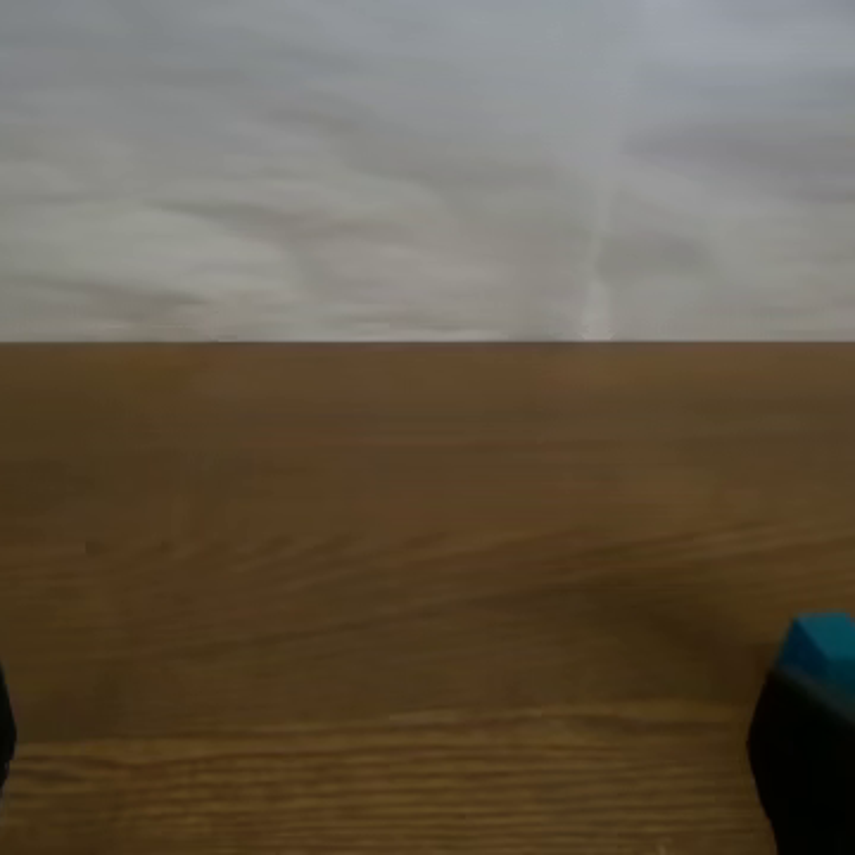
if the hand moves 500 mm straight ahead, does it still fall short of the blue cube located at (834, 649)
nope
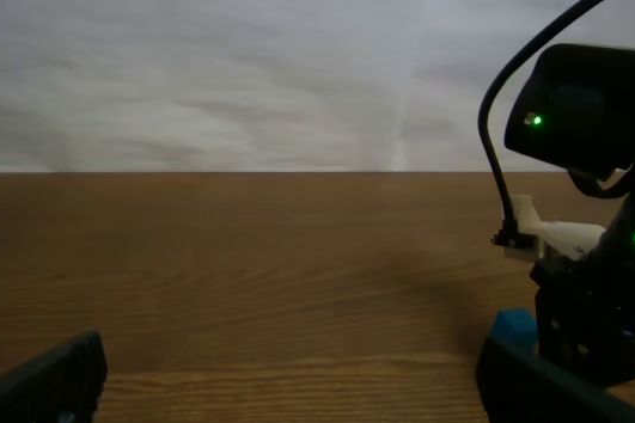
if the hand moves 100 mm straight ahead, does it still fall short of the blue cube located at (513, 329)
yep
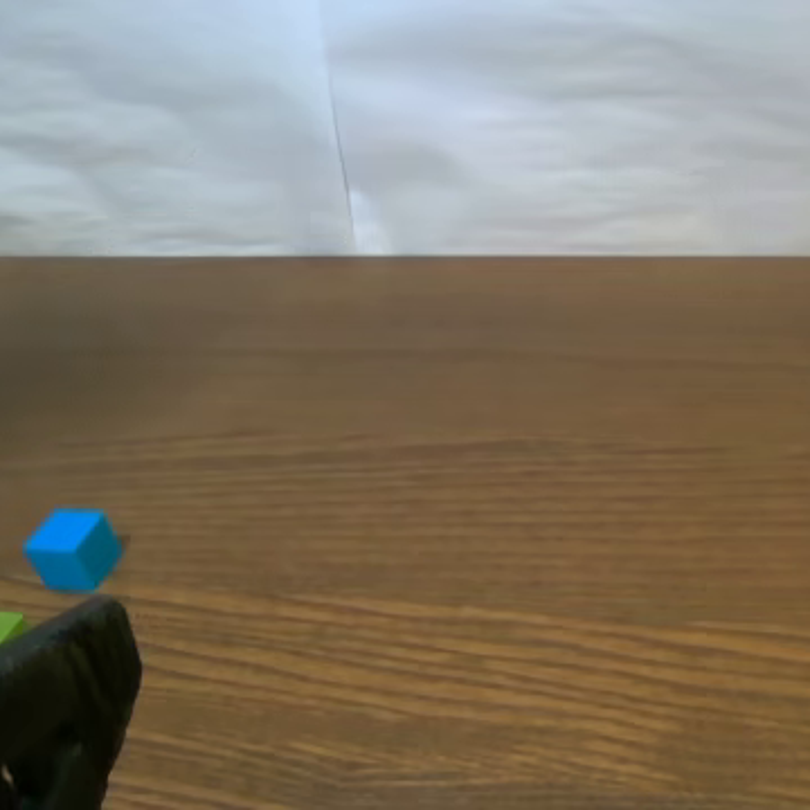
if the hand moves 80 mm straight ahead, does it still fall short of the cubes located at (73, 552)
yep
